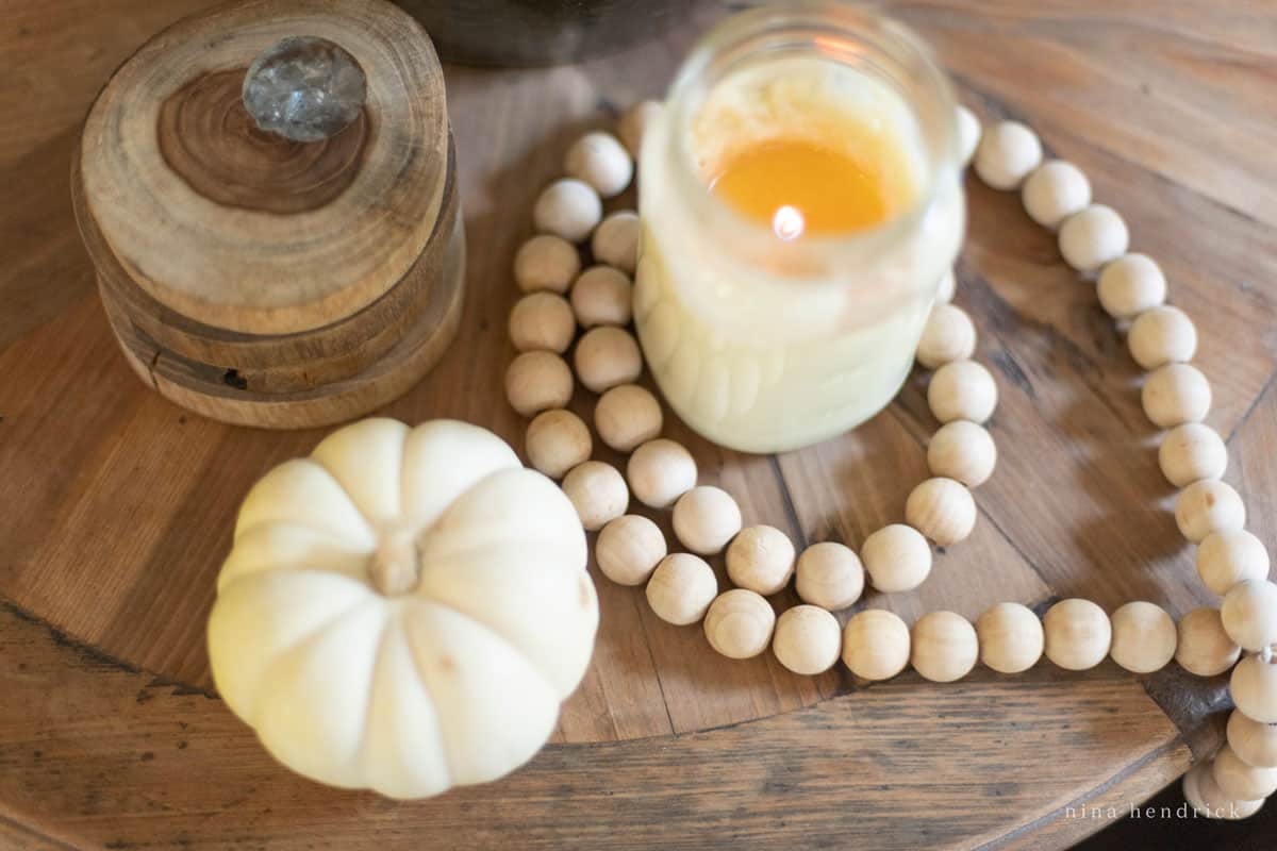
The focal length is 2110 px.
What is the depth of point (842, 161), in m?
0.574
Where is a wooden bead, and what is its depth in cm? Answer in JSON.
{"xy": [1214, 797], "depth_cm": 59.7}
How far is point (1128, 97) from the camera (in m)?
0.646
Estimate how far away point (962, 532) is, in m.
0.582
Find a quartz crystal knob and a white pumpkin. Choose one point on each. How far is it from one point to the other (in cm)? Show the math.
Quartz crystal knob: at (304, 88), depth ≈ 54.0 cm
White pumpkin: at (403, 610), depth ≈ 51.7 cm
Offset in the image plane ≈ 13.5 cm
Depth offset = 54.0 - 51.7 = 2.3 cm
Straight-line distance = sqrt(offset in the image plane^2 + depth offset^2) = sqrt(13.5^2 + 2.3^2) = 13.7 cm
